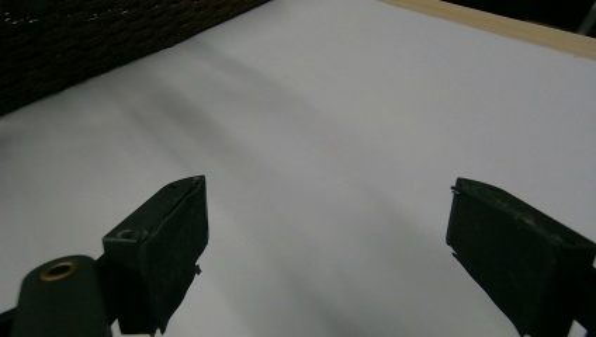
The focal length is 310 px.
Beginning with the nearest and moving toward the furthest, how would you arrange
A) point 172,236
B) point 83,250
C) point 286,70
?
point 172,236 < point 83,250 < point 286,70

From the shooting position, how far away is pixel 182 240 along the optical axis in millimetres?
76

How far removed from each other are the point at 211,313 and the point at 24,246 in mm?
144

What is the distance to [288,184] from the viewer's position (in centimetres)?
21.9

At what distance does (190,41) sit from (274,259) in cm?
30.1

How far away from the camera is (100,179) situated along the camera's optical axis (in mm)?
237

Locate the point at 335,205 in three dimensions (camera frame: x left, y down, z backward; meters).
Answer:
(-0.025, 0.025, -0.204)

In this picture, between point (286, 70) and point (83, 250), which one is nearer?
point (83, 250)

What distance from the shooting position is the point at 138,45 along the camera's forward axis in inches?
13.30

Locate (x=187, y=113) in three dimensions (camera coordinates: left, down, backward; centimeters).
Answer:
(10.1, -5.1, -28.0)

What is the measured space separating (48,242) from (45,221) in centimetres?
2.0

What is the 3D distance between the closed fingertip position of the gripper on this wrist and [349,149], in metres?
0.13

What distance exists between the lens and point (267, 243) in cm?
19.0

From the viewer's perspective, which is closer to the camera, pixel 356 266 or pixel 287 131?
pixel 356 266

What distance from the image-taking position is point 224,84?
30.5cm

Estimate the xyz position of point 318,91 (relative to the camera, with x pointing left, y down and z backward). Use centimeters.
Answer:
(-1.9, -7.1, -28.5)

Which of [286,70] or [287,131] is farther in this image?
[286,70]

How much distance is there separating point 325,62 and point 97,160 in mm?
229

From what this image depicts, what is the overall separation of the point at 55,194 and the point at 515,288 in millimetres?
284

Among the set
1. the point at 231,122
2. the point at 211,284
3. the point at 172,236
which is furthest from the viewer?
the point at 231,122

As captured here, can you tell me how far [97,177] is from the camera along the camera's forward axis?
9.38 inches

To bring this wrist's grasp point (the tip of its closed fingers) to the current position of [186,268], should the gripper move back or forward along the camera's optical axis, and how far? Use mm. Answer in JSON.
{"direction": "back", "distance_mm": 33}

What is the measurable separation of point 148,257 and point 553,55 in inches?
15.14

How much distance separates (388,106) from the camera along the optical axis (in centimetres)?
26.5

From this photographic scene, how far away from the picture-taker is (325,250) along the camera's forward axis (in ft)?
0.60

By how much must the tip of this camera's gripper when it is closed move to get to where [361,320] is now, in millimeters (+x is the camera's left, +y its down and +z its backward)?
(-25, 73, -46)

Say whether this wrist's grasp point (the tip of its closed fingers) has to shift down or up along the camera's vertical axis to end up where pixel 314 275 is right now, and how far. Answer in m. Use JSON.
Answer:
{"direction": "down", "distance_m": 0.055}
